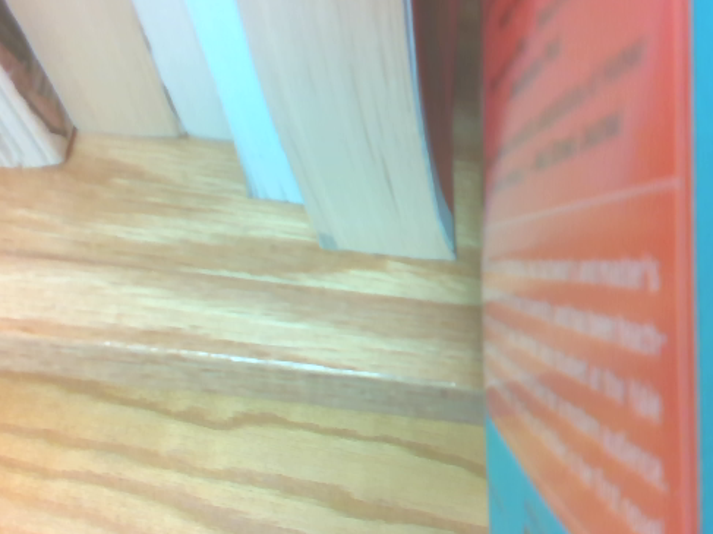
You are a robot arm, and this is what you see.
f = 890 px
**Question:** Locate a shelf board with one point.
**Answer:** x=158, y=426

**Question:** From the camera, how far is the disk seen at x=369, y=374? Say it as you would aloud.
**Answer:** no disk in this image

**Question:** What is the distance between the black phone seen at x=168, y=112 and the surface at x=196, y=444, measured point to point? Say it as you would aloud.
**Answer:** no black phone in view

